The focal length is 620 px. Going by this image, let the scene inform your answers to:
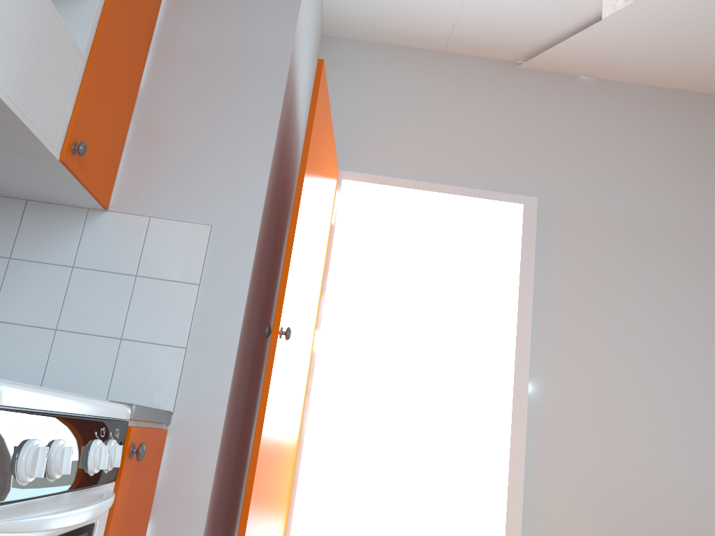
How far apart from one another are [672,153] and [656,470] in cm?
148

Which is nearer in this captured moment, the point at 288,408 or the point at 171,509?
the point at 171,509

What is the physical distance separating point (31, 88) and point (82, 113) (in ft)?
0.79

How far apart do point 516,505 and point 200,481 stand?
1432 millimetres

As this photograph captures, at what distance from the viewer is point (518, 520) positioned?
8.14 feet

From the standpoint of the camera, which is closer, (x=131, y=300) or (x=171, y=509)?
(x=171, y=509)

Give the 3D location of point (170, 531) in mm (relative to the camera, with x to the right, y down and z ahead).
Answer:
(-440, 709, 1621)

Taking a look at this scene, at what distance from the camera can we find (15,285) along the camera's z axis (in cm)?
179

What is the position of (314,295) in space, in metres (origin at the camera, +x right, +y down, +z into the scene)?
(-0.10, 0.14, 2.47)

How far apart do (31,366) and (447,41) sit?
7.73 ft

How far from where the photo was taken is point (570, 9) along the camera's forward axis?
272 centimetres

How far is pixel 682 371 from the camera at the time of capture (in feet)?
8.87

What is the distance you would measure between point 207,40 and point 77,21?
0.51 metres

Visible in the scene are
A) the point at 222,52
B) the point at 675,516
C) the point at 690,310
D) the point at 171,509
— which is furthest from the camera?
the point at 690,310

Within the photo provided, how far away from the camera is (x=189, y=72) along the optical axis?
6.57 feet

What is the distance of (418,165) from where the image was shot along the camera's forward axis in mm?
2941

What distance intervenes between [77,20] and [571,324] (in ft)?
7.37

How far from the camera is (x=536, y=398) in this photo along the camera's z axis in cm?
265

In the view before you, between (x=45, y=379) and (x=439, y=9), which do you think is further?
(x=439, y=9)

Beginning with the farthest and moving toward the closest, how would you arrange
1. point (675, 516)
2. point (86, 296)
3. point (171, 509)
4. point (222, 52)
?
point (675, 516), point (222, 52), point (86, 296), point (171, 509)

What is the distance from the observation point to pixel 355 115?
9.86 ft

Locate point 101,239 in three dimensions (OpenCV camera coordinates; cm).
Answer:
(-70, -6, 183)

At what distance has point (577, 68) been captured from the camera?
10.00 feet
